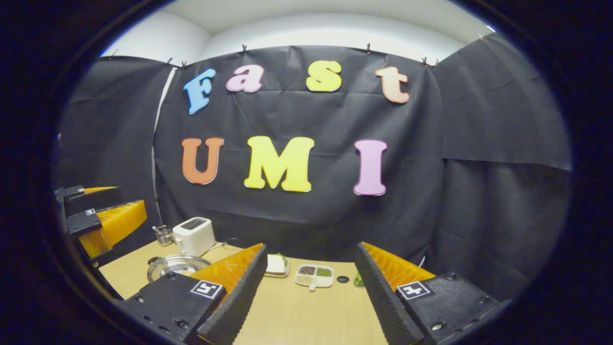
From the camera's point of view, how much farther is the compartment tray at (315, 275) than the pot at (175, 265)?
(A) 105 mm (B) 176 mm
(B) 176 mm
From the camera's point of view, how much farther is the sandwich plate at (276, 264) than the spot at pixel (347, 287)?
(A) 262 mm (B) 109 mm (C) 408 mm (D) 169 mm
(B) 109 mm
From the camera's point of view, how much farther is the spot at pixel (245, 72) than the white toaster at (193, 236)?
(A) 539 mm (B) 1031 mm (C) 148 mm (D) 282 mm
(D) 282 mm
